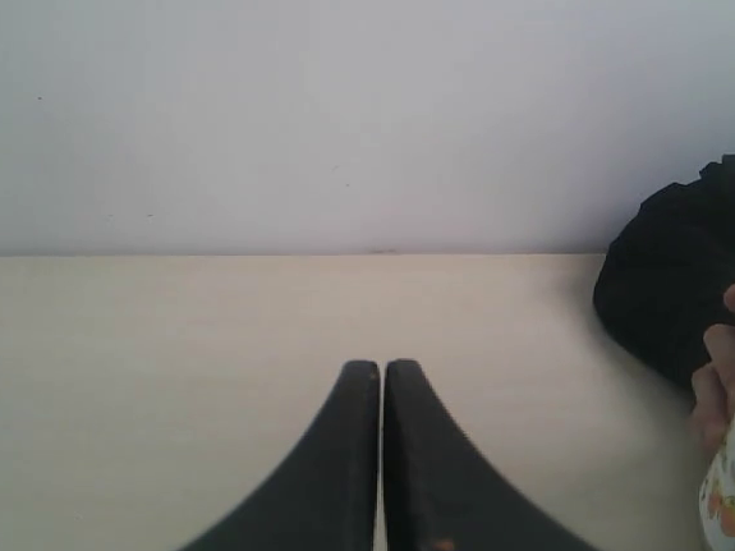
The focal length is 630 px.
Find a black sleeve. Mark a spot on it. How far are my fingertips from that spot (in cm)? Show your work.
Where the fingertips would meet: pixel (386, 408), depth: about 12.0 cm
Black sleeve: pixel (671, 265), depth: about 56.4 cm
Forward = object depth - fingertip depth = 56.4 - 12.0 = 44.4 cm
Right of the fingertips: about 25.9 cm
Down from the fingertips: about -0.4 cm
Total distance = sqrt(forward^2 + right^2 + down^2) = sqrt(44.4^2 + 25.9^2 + (-0.4)^2) = 51.4 cm
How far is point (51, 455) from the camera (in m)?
0.410
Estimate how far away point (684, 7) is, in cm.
66.3
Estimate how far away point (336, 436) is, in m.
0.087
